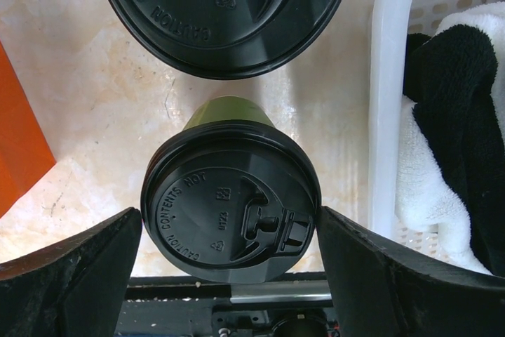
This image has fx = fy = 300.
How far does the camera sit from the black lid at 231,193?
13.4 centimeters.

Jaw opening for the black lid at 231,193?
8.4 centimeters.

